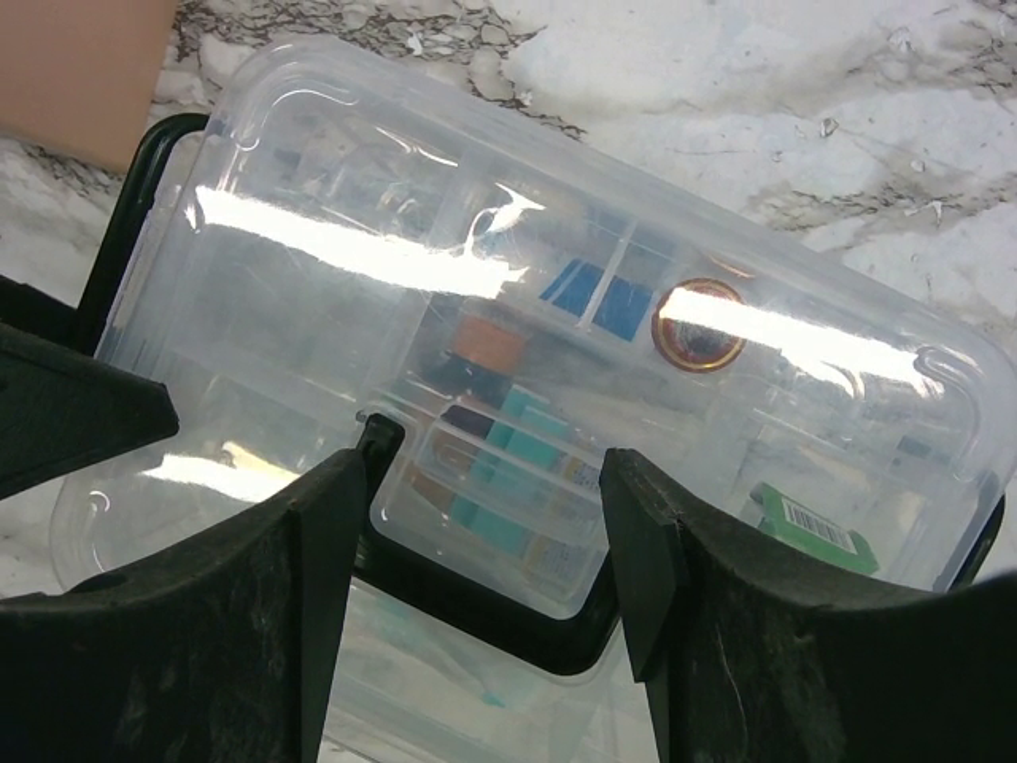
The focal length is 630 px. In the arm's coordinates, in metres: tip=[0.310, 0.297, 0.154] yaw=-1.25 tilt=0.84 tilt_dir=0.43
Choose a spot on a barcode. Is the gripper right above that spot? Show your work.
Barcode: pixel (796, 512)
Spot straight below the gripper: (487, 455)
Offset right in the picture ≈ 0.077 m
Offset up in the picture ≈ -0.014 m
Picture right, in the arm's axes = (cos(yaw), sin(yaw)) = (cos(-1.25), sin(-1.25)) = (0.315, -0.949)
Picture up, in the arm's axes = (-sin(yaw), cos(yaw)) = (0.949, 0.315)
Move = offset right × picture right + offset up × picture up = 0.077 × (0.315, -0.949) + (-0.014) × (0.949, 0.315) = (0.011, -0.077) m
New position = tip + move = (0.310, 0.297) + (0.011, -0.077) = (0.321, 0.220) m
Distance to move = √(0.011² + (-0.077)²) = 0.078 m
Lined up (within 0.02 m)? 0.078 ≥ 0.02, so no
